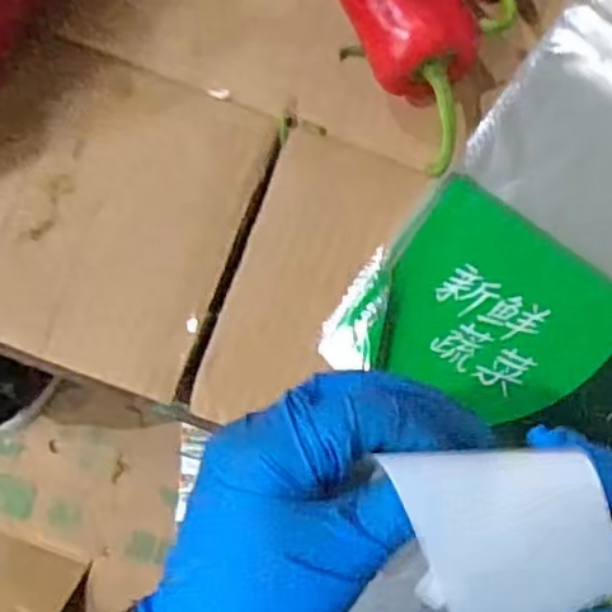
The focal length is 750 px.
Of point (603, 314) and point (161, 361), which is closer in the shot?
point (603, 314)

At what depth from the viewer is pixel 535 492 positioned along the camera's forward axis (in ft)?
0.751

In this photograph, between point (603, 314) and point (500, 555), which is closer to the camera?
point (500, 555)

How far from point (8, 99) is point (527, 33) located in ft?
0.811

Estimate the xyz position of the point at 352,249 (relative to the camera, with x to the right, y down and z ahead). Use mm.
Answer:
(25, -26, 371)

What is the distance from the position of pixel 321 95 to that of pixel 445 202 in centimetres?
8.0

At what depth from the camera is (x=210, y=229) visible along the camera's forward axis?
38.2cm

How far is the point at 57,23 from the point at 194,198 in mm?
103

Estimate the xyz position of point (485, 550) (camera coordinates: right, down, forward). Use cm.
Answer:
(5.9, 8.0, 23.1)

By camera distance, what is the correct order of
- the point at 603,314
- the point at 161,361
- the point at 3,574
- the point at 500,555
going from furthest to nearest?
the point at 3,574, the point at 161,361, the point at 603,314, the point at 500,555

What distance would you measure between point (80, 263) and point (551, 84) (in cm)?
24.0

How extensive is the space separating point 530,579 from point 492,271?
0.158 metres

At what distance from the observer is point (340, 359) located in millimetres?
355

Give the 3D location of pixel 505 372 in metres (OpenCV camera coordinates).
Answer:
(0.095, 0.032, 0.342)

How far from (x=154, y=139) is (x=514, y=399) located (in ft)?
0.706

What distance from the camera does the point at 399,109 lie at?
1.222ft

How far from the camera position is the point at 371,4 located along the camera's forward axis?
1.109 ft

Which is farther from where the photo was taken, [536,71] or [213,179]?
[213,179]

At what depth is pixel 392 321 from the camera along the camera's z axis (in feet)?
1.157

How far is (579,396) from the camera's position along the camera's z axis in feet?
1.100

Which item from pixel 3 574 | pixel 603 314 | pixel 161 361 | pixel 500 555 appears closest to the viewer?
pixel 500 555

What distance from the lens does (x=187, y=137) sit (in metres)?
0.395

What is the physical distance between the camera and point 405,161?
36.8 cm
